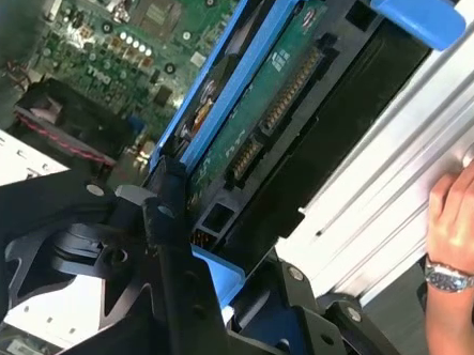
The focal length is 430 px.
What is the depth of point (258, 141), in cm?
11.5
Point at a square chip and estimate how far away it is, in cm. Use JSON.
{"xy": [157, 11], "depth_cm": 41.6}
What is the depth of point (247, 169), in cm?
11.8
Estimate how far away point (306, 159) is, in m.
0.112
